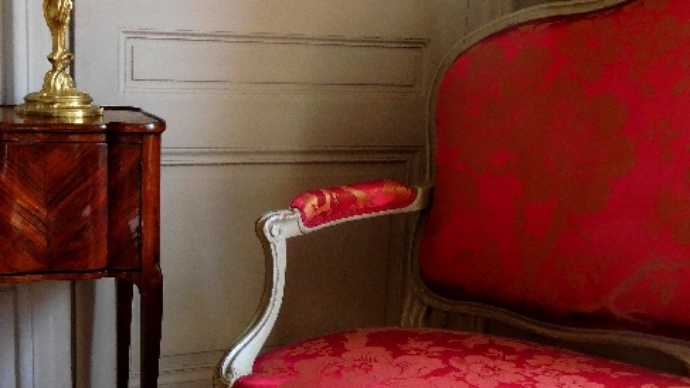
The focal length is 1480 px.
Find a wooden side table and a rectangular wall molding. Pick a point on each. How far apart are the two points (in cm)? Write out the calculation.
Wooden side table: pixel (41, 237), depth ≈ 227.4 cm
Rectangular wall molding: pixel (272, 63), depth ≈ 268.3 cm
Gap in the image plane ≈ 47.1 cm
Depth gap = 268.3 - 227.4 = 40.9 cm
Total distance = sqrt(gap in the image plane^2 + depth gap^2) = sqrt(47.1^2 + 40.9^2) = 62.4 cm
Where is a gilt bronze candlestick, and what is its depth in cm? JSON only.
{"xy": [60, 55], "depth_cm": 235.9}
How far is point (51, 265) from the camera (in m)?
2.29
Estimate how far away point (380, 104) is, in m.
2.77
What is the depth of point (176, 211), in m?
2.68
